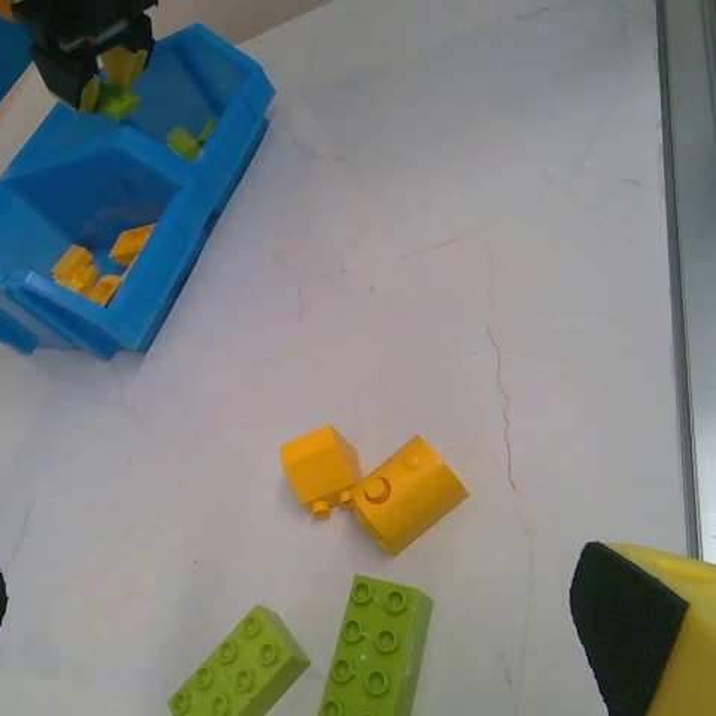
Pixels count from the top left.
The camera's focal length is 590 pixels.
Which way and how far, horizontally and vertically, to line the fingers up with the straight green brick at (375,649) in m? Just the number. Positive means right and up.
Answer: (+0.039, -0.143)
Project the fingertip-to-tilted green brick at (239,667) vector onto the approach axis: how long is it in m? Just the number.
Answer: 0.111
Shift needed to aim at the tilted green brick at (239,667), excluding any forward motion in m? Just the number. Count right and up as positive.
Answer: (-0.019, -0.173)
How far does the hand have to reach forward to get level with the straight green brick at (375,649) in m? Just the number.
Answer: 0.097
